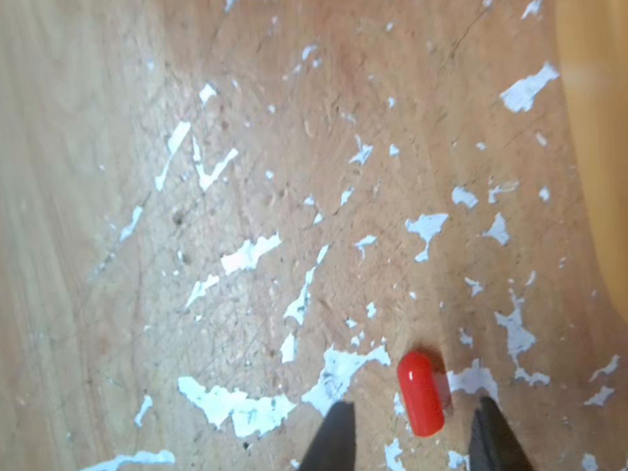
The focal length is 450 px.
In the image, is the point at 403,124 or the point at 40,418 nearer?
the point at 403,124

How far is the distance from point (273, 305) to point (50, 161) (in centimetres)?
8.6

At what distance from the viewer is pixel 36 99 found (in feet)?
0.549

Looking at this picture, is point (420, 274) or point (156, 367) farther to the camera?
point (156, 367)

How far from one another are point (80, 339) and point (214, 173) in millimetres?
69

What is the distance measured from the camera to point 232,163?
157 millimetres

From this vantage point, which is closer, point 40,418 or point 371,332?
point 371,332

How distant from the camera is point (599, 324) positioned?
0.139 metres

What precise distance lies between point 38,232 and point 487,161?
5.97 inches

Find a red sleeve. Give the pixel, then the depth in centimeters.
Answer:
[419,393], 14.8 centimeters

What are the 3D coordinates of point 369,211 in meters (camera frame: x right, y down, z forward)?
(0.019, -0.008, 0.150)

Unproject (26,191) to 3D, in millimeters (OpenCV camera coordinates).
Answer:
(-92, -16, 173)

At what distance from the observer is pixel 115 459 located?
0.181 m

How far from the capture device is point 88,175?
168 mm

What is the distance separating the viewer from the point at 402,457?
0.161m

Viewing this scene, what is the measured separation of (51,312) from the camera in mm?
178

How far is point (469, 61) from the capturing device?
0.441ft

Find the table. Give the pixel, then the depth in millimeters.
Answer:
(67,128), 167 millimeters

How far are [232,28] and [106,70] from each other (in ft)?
0.144
